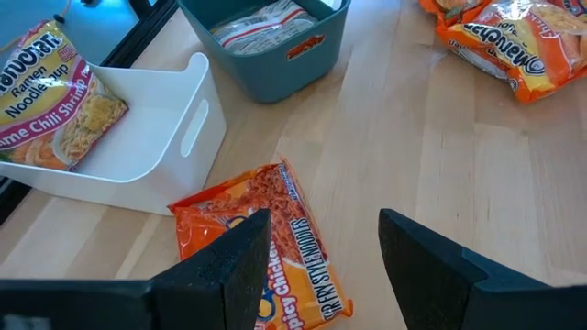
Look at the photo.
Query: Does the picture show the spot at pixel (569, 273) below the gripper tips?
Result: yes
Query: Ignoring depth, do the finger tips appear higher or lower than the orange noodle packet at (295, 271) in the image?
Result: higher
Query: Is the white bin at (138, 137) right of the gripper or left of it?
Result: left
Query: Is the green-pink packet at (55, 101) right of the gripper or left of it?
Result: left
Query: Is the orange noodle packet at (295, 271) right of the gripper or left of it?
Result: left
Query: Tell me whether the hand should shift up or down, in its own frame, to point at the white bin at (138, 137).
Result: down
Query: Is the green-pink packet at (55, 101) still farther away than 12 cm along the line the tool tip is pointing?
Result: yes
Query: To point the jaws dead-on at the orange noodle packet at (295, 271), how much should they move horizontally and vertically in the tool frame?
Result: left by 1.1 cm, down by 8.3 cm
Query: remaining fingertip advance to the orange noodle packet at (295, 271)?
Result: 7.3 cm
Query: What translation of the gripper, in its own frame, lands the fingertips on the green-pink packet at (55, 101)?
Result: left by 23.6 cm, up by 2.1 cm, forward by 18.2 cm
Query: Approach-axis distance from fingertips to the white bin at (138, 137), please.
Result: 22.7 cm
